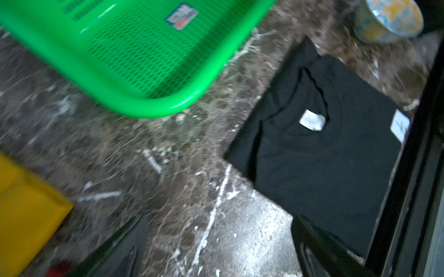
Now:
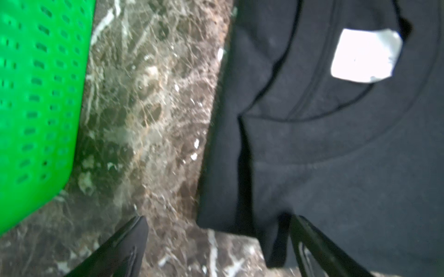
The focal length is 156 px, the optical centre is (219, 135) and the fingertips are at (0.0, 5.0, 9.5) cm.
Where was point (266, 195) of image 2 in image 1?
[263, 153]
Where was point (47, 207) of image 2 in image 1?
[156, 120]
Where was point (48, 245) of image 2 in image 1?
[145, 137]
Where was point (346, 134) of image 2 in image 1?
[301, 146]
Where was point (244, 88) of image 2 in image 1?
[266, 111]
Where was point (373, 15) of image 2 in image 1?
[318, 109]
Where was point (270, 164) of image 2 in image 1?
[269, 141]
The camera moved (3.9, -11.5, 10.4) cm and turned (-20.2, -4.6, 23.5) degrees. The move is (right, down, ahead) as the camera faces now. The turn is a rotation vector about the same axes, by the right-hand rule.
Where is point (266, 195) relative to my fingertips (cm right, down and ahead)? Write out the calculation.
Match in image 1: (263, 153)
Lens distortion: small
Without the rotation = (263, 153) rotated by (20.2, 4.6, -23.5) degrees = (271, 75)
Disparity in y = 75 − 195 = -120 px
Pixels from centre = 75 − 135 = -60 px
Depth = (focal length × move down − pixels from centre × move ahead) / disparity = (156 × (-11.5) − (-60) × 10.4) / (-120) = (-1794 − (-624)) / (-120) = -1170 / (-120) = 9.8 cm
Right of the camera ≈ 2.9 cm
Down from the camera ≈ 3.6 cm
From the fingertips = (right, down, depth) − fingertips = (2.9, 3.6, 9.8) − (0.0, 5.0, 9.5) = (2.9, -1.4, 0.3) cm
If I closed now, would that point be between the fingertips? maybe
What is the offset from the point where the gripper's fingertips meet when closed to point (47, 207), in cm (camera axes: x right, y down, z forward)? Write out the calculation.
Match in image 1: (156, 120)
Lens distortion: small
Without the rotation = (156, 120) rotated by (20.2, 4.6, -23.5) degrees = (154, 89)
Disparity in y = 89 − 207 = -118 px
Pixels from centre = 89 − 135 = -46 px
Depth = (focal length × move down − pixels from centre × move ahead) / disparity = (156 × (-11.5) − (-46) × 10.4) / (-118) = (-1794 − (-478.4)) / (-118) = -1315.6 / (-118) = 11.1 cm
Right of the camera ≈ -12.3 cm
Down from the camera ≈ 4.9 cm
From the fingertips = (right, down, depth) − fingertips = (-12.3, 4.9, 11.1) − (0.0, 5.0, 9.5) = (-12.3, -0.1, 1.6) cm
If I closed now, would that point be between the fingertips? no
